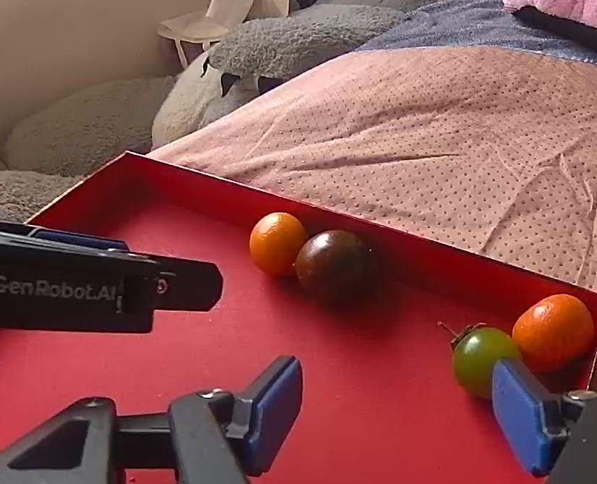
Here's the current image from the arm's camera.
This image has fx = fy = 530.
Measured in 3D, the distance from the surface at (172, 18) to the surface at (302, 309) is 48.3 in.
The camera depth at the surface at (131, 234) is 14.1 in.
The camera is separated from the surface at (21, 398) by 10.3 in.
The camera depth at the surface at (172, 18) is 51.1 in.
Checking the surface at (221, 312) against the surface at (298, 42), the one with less depth is the surface at (221, 312).
From where the picture was taken, the surface at (302, 309) is about 11.3 in away.
The camera depth at the surface at (391, 456) is 8.4 in.
